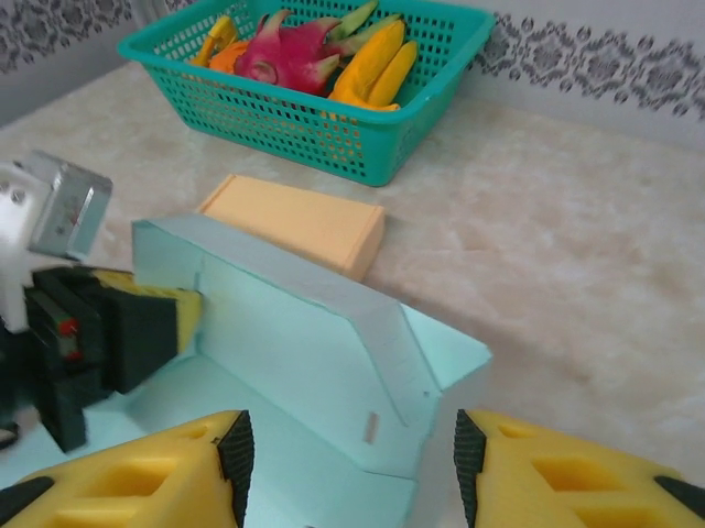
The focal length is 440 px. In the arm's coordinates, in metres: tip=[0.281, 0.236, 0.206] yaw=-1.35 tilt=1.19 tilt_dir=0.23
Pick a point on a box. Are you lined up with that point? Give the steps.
Box: at (299, 341)
Where the gripper would land if lowered straight down: below the picture
Offset right in the picture ≈ -0.033 m
Offset up in the picture ≈ 0.094 m
Picture right, in the arm's axes = (cos(yaw), sin(yaw)) = (cos(-1.35), sin(-1.35)) = (0.219, -0.976)
Picture up, in the arm's axes = (-sin(yaw), cos(yaw)) = (0.976, 0.219)
Move = offset right × picture right + offset up × picture up = -0.033 × (0.219, -0.976) + 0.094 × (0.976, 0.219) = (0.085, 0.053) m
Goal = tip + move = (0.281, 0.236) + (0.085, 0.053) = (0.366, 0.289) m
Distance to move = √(0.085² + 0.053²) = 0.100 m
Lined up (within 0.02 m)? 0.100 ≥ 0.02, so no
